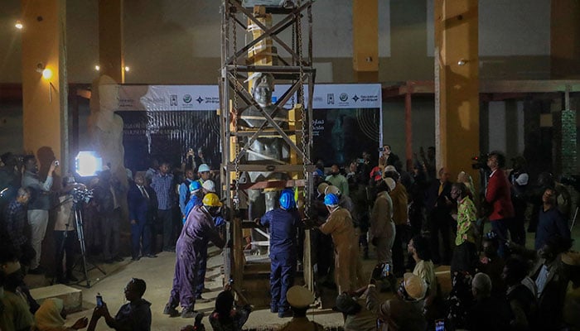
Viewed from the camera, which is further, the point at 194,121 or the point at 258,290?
the point at 194,121

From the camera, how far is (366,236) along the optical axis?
1216 centimetres

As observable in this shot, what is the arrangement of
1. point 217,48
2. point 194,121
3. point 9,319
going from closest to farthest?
point 9,319
point 194,121
point 217,48

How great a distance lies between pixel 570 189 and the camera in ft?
51.7

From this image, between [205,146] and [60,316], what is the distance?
10.2 m

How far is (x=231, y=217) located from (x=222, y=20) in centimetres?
333

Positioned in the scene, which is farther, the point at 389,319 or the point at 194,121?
the point at 194,121

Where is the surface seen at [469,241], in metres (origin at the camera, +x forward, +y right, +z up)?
(7.90, 2.52, -1.07)

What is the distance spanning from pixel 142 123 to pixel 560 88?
38.4 feet

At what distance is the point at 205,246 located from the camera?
27.2ft

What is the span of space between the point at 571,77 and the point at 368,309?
17859 millimetres

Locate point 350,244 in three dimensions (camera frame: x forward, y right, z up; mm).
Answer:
(8008, 869, -1129)

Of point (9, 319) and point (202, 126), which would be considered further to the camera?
point (202, 126)

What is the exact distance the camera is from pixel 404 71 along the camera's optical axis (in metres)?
20.3

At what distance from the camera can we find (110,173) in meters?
11.8

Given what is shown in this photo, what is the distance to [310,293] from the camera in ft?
14.7

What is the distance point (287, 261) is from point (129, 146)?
27.3 feet

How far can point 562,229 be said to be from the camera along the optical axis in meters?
7.56

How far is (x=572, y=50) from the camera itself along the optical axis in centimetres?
1970

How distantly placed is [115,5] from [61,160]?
805 cm

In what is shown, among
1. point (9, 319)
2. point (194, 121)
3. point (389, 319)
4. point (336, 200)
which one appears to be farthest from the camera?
point (194, 121)

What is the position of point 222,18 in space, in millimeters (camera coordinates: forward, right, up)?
(9211, -1108, 2413)

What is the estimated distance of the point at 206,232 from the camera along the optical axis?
8.02 metres
